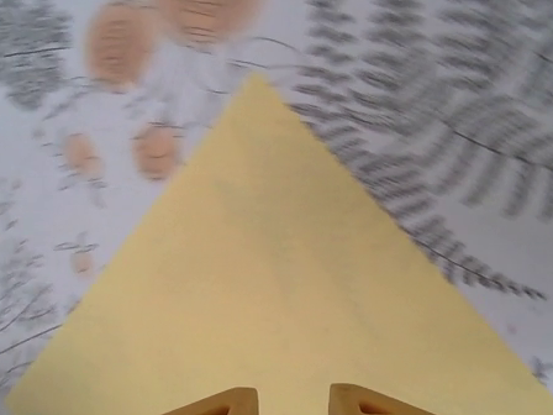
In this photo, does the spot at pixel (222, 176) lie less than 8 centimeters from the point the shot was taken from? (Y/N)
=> N
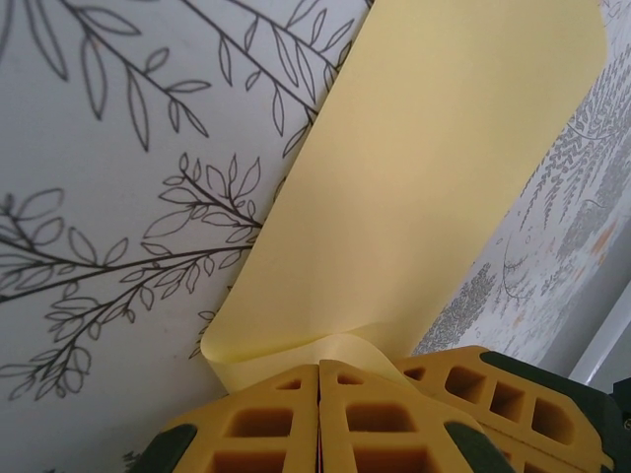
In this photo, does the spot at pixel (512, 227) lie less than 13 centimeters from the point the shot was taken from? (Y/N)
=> N
